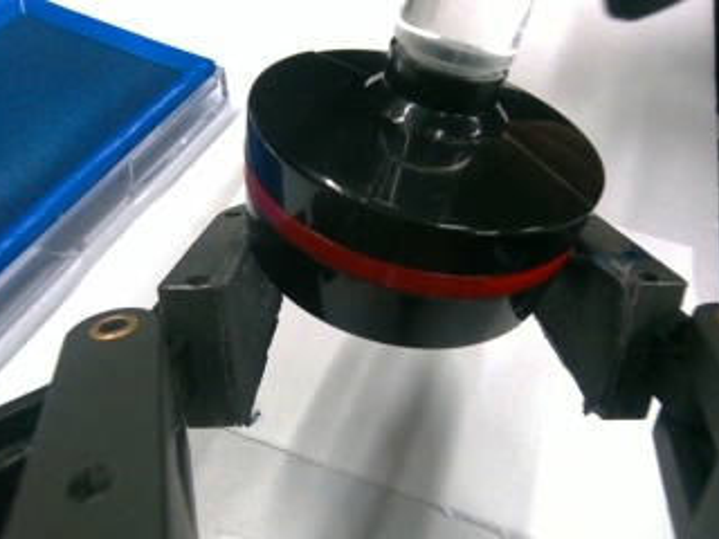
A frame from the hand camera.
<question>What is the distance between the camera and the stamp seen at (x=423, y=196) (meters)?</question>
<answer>Close to 0.056 meters.</answer>
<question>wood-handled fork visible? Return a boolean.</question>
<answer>False</answer>
